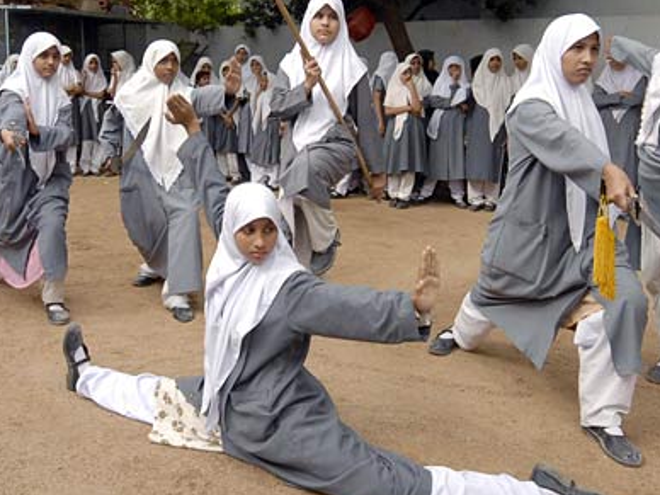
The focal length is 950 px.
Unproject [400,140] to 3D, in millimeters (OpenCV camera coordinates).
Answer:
(797, -1210, 10706)

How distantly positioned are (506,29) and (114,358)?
8.63m

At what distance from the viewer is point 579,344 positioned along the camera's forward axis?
3.95m

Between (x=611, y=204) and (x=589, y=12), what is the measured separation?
8883mm

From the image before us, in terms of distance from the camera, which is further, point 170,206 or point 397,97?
point 397,97

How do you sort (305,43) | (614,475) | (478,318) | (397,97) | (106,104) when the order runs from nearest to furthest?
(614,475) < (478,318) < (305,43) < (397,97) < (106,104)

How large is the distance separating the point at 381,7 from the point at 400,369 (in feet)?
27.1

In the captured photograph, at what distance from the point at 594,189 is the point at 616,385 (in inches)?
32.0

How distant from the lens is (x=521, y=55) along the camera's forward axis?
1022 centimetres

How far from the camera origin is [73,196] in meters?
10.9

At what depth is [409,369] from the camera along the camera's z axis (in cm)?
487

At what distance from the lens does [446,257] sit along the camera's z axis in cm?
781

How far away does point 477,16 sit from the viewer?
13713mm

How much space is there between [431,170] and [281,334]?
7.60 meters

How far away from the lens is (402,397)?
449 centimetres

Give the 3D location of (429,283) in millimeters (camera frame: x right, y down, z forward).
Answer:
(314, 112, 3007)

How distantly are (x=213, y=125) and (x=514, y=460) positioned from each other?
9.34 metres

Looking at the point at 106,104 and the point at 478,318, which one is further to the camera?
the point at 106,104

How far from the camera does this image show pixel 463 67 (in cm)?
1096

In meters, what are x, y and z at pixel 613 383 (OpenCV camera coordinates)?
(1.16, 0.56, 3.92)

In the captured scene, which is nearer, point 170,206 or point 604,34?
point 170,206

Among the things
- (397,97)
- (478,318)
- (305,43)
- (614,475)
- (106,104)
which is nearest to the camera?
(614,475)

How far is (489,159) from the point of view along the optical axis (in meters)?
10.5
